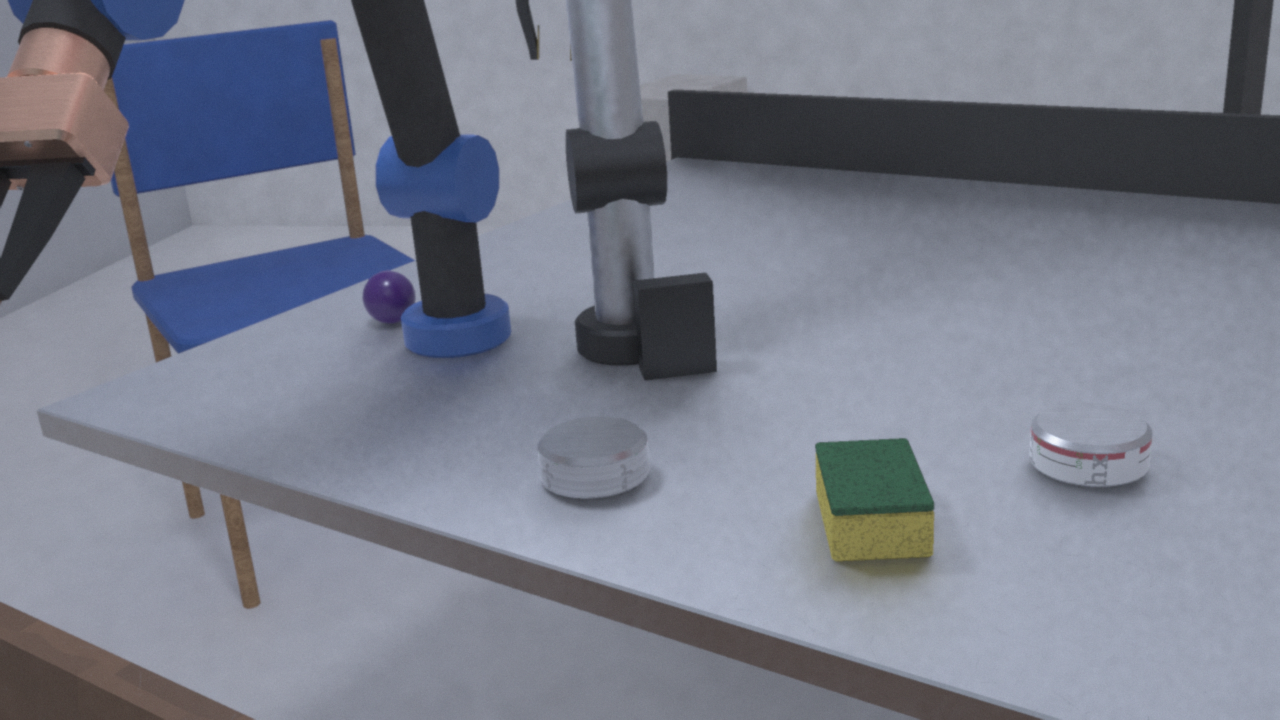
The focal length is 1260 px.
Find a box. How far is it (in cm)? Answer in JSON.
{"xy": [675, 326], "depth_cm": 114.7}
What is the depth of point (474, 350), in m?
1.249
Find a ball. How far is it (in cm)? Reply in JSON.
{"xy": [388, 296], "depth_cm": 132.8}
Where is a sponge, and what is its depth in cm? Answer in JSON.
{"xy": [874, 500], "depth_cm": 83.2}
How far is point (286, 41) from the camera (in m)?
2.187
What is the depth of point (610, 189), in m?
1.149
